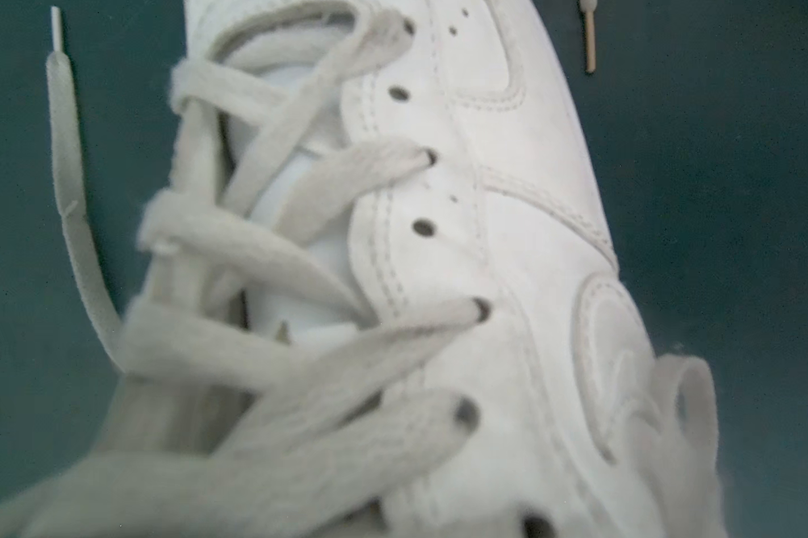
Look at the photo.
Input: TCP to the white sneaker at pixel (401, 225), side/vertical/depth components?
Output: The white sneaker at pixel (401, 225) is 1.5 cm left, 6.3 cm up and 0.1 cm back.
